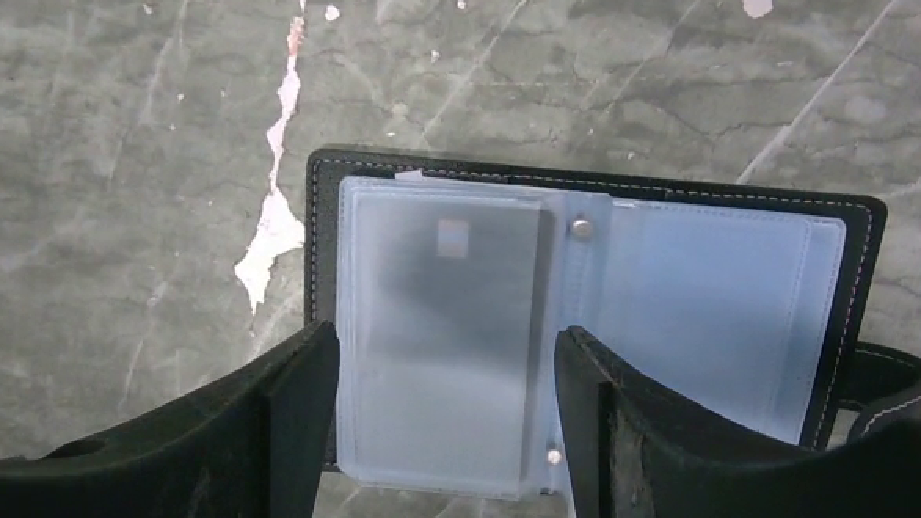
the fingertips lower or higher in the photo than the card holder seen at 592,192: lower
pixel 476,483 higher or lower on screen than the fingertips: lower
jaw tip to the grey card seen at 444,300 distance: 2.8 cm
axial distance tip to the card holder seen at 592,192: 4.1 cm
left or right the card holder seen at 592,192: right
